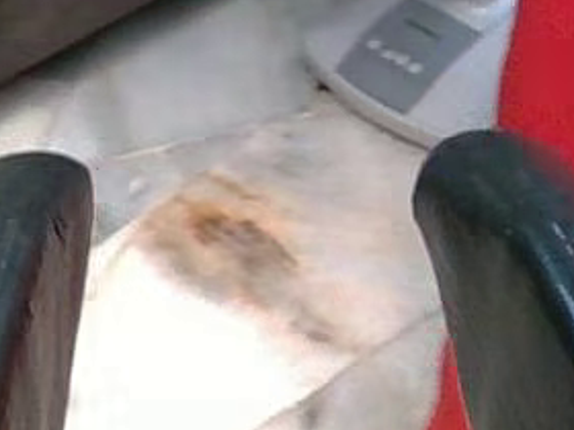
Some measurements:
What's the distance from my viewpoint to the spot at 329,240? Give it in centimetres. 79.4 cm.
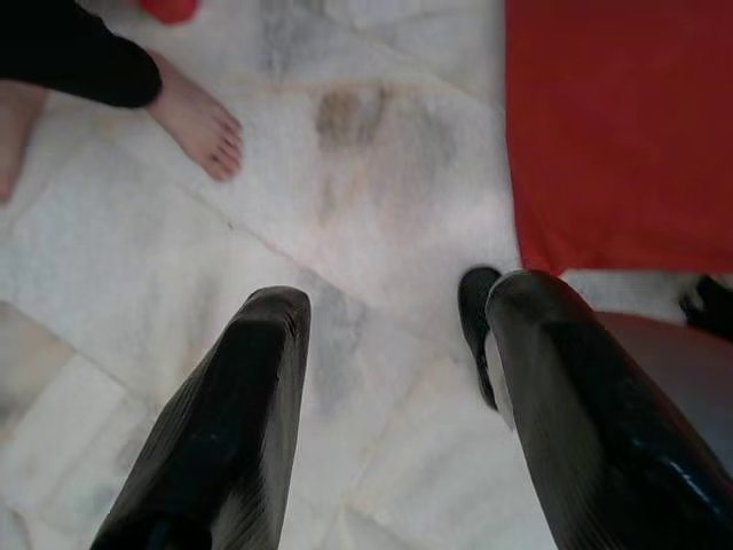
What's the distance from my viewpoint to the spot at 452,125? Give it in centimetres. 61.9 cm.
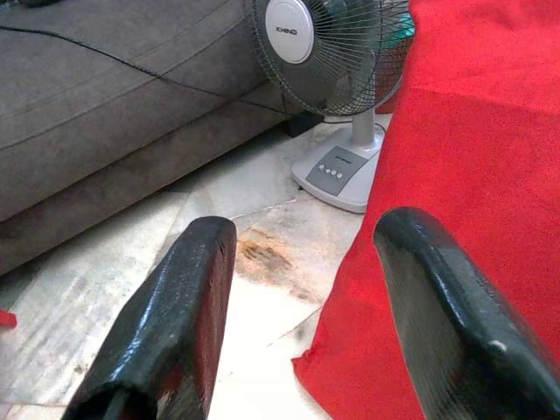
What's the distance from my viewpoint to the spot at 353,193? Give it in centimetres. 75.7 cm.
